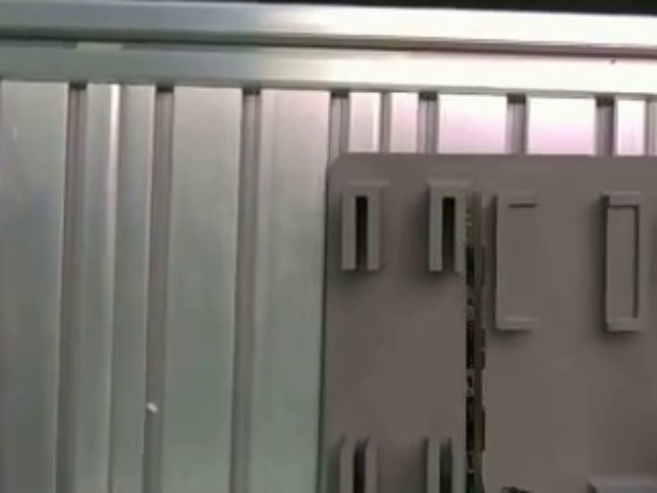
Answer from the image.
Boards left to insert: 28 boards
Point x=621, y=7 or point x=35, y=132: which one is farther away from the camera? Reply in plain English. Of point x=621, y=7 and point x=35, y=132, the one sitting further away is point x=621, y=7.
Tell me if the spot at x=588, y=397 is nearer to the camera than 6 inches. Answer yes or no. no
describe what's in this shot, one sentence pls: A grey panel with raised slot-like guides and a thin circuit board standing edge-on in it, set against a ridged silver metal surface.
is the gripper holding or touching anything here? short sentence No gripper is visible in the photo, so I can't see it holding or touching anything.
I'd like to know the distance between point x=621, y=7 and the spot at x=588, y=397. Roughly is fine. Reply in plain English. From point x=621, y=7 to the spot at x=588, y=397 it is 35 inches.
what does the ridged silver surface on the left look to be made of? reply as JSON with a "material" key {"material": "metal"}
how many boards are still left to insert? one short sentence There are 28 boards left to insert.
